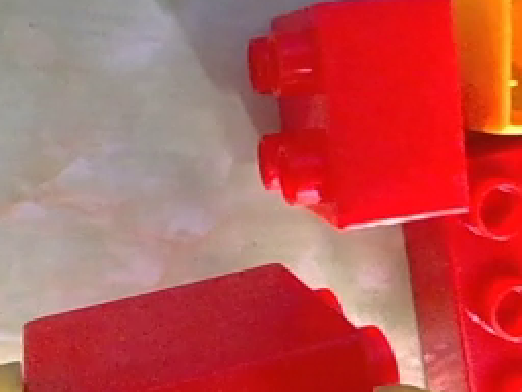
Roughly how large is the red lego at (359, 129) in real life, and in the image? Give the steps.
True size: about 3.1 cm
Edge pixels: (346, 0), (369, 223)
Apparent size = sqrt((369 - 346)^2 + (223 - 0)^2) = 224 px
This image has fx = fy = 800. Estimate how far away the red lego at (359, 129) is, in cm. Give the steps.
Distance = focal length * true size / apparent size = 800 * 3.1 / 224 = 11.1 cm
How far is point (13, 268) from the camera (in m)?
0.136
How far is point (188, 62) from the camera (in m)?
0.138
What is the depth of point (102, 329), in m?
0.099
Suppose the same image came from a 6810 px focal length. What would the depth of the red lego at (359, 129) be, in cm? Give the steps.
Distance = focal length * true size / apparent size = 6810 * 3.1 / 224 = 94.2 cm
